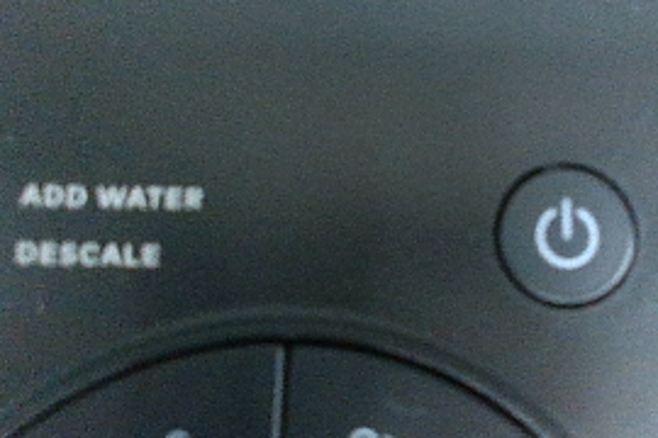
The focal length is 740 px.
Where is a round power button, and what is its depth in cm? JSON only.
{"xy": [566, 227], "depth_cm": 6.5}
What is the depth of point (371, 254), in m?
0.064
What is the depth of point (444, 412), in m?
0.062
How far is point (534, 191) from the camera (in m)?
0.065
